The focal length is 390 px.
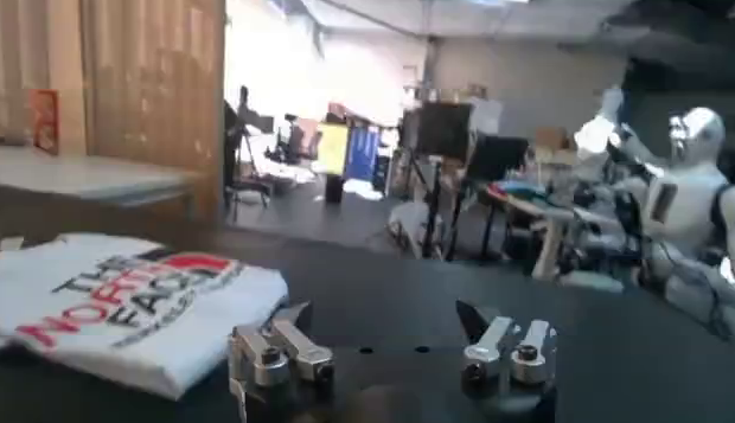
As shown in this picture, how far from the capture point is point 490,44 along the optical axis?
6.026 meters

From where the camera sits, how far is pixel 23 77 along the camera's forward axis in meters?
1.594

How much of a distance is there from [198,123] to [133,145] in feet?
1.047

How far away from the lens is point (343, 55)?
6.019 meters

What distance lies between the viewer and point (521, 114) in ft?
20.028

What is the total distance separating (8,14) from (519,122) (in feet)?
19.700

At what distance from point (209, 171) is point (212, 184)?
5.6cm

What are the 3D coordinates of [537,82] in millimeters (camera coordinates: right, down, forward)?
(2669, -2021, 6055)

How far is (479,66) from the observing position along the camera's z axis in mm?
6087

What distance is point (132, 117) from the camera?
1.530 m

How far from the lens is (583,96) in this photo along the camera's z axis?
603.4cm

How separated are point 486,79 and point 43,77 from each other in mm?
5741

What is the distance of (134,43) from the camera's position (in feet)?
4.927

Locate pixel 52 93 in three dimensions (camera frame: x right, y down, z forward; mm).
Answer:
(-1289, -484, 1574)

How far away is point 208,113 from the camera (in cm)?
144.2

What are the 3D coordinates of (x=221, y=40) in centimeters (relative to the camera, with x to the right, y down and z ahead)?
(-54.5, -63.4, 144.0)

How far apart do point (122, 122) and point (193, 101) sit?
337 mm

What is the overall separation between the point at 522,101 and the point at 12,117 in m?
6.105
